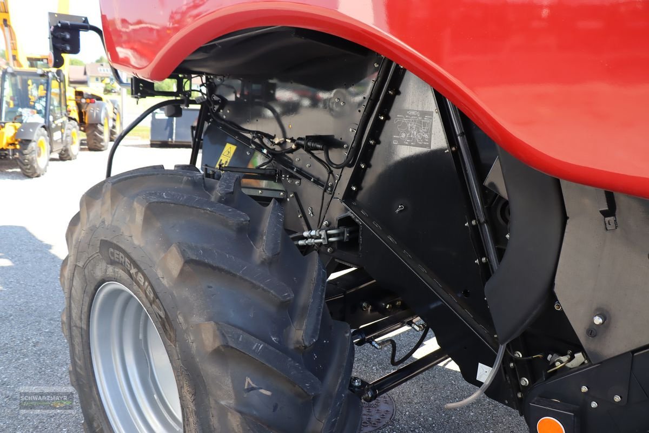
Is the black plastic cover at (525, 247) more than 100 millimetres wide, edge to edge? yes
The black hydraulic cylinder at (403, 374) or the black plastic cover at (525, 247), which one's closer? the black plastic cover
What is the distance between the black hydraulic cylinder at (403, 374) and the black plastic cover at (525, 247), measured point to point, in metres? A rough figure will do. 1.48 metres
